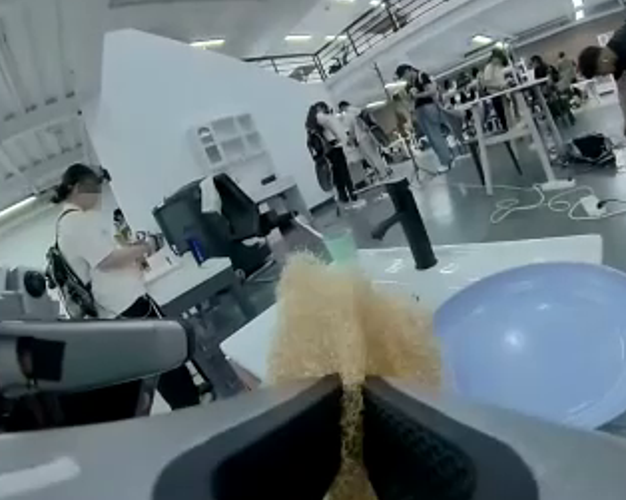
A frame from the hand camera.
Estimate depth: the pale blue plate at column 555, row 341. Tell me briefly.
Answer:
Looks like 0.24 meters.
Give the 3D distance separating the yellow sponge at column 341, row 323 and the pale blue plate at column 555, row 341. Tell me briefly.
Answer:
0.26 meters
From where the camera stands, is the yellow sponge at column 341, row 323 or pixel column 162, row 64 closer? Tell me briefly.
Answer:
The nearer one is the yellow sponge at column 341, row 323.
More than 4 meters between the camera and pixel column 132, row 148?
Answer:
no
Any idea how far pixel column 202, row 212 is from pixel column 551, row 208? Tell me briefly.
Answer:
Roughly 2.42 meters in a straight line.
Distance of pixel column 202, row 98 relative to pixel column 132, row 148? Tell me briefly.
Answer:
Just about 1.26 meters.
